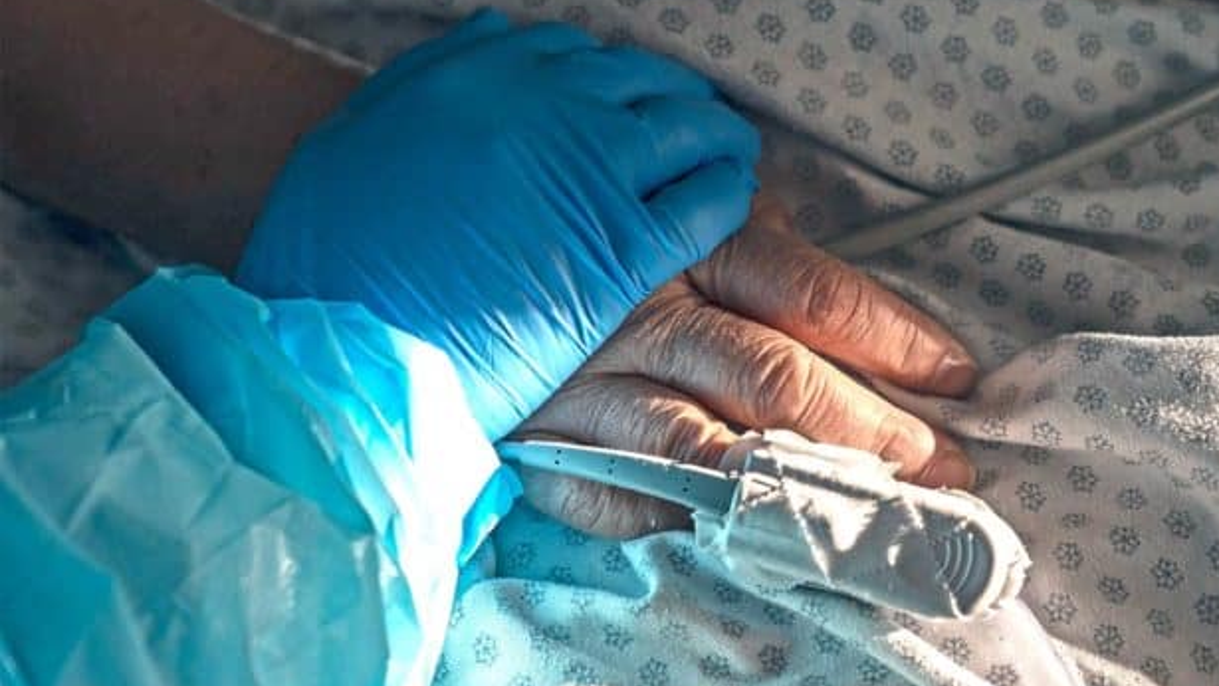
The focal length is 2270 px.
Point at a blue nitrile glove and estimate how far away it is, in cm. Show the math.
Pixel: (508, 201)
Edge pixels: (242, 260), (758, 145)
Size in the image = √((758 − 242)² + (260 − 145)²) = 529 px
Physical size ≈ 12.5 cm
Depth = focal length × physical size ÷ size in the image = 2270 × 12.5 ÷ 529 = 53.6 cm
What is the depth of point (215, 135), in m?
0.607
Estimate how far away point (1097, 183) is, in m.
0.590
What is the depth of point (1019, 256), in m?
0.577
